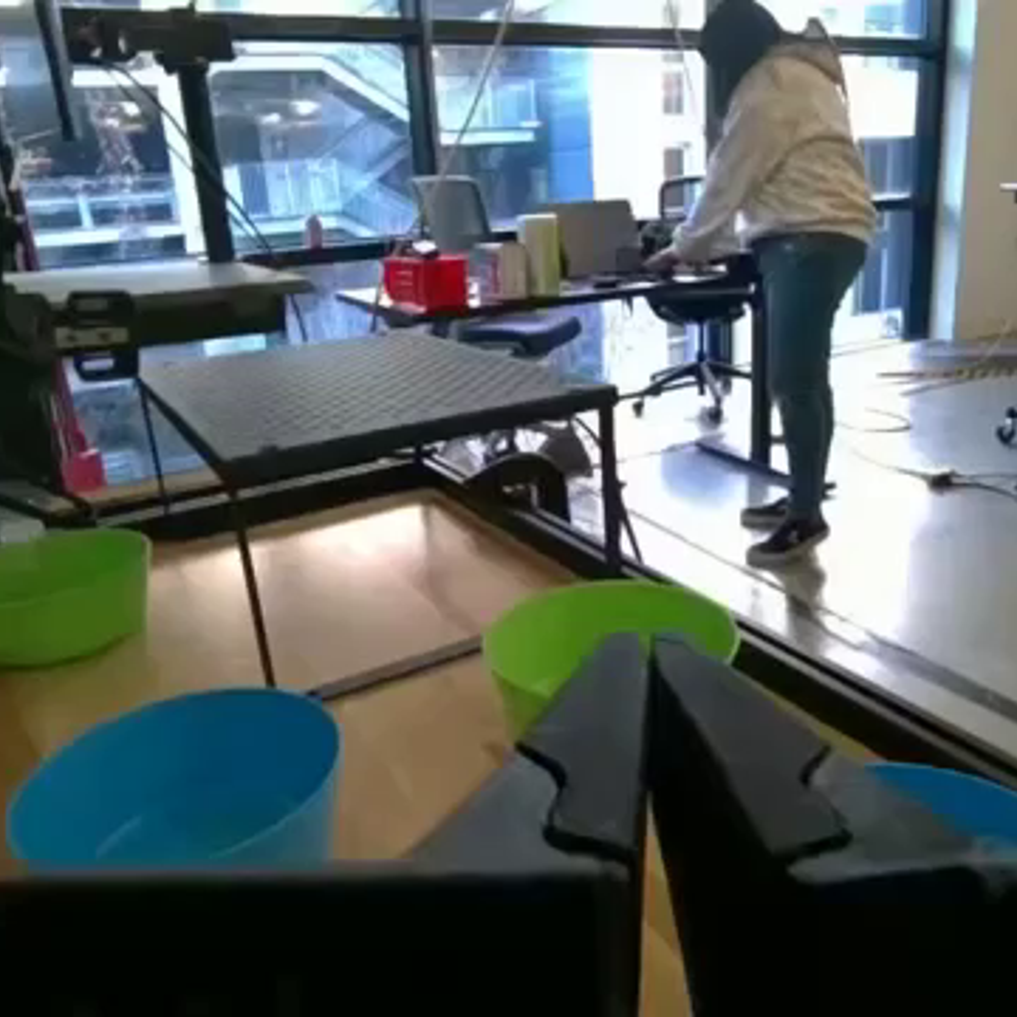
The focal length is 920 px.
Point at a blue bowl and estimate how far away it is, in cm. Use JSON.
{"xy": [193, 786], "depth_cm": 39.4}
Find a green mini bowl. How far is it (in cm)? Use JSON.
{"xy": [60, 603], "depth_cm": 51.9}
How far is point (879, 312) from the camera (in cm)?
532.6
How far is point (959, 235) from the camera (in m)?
5.12
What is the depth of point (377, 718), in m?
0.46
